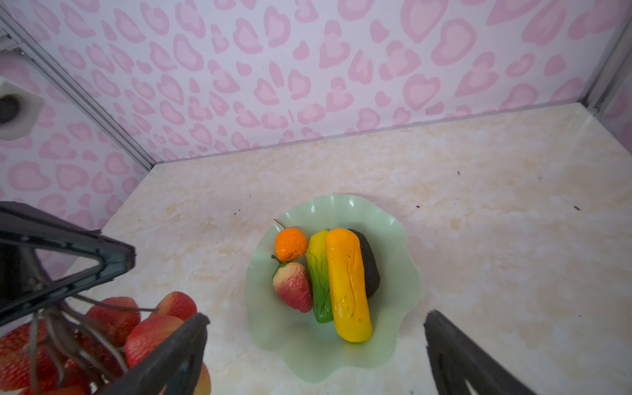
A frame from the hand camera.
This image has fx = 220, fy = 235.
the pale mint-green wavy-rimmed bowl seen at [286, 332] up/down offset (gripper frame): down 7 in
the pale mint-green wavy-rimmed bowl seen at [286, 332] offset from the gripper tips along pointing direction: 5 in
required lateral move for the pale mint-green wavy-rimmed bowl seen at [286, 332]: left
